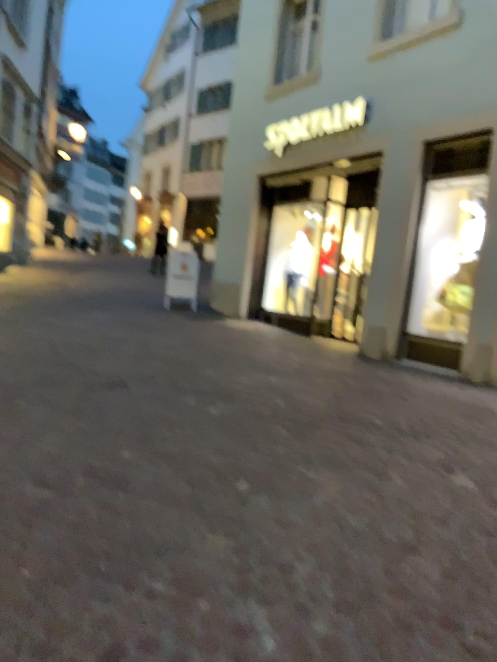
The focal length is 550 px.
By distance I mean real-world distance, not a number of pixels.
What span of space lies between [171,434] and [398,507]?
153cm

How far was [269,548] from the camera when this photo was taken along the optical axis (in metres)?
2.32

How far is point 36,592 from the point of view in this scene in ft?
6.55

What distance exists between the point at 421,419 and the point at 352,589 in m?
2.28

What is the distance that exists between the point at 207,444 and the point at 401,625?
178 cm

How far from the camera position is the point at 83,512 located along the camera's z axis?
8.44 ft

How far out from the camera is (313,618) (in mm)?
1909

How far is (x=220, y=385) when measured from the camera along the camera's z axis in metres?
4.71

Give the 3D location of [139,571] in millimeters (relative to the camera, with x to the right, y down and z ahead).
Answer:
(-413, 951, 2127)

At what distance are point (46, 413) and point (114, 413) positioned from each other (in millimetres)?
471

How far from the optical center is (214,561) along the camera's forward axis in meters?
2.21

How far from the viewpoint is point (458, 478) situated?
309 cm

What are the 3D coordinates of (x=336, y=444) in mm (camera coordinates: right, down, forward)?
(566, 771, 3531)

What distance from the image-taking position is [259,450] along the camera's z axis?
3.41m

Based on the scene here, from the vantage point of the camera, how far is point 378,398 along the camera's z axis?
463 centimetres

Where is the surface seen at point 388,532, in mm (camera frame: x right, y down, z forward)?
(633, 941, 2496)

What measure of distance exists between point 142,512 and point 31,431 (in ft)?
4.39
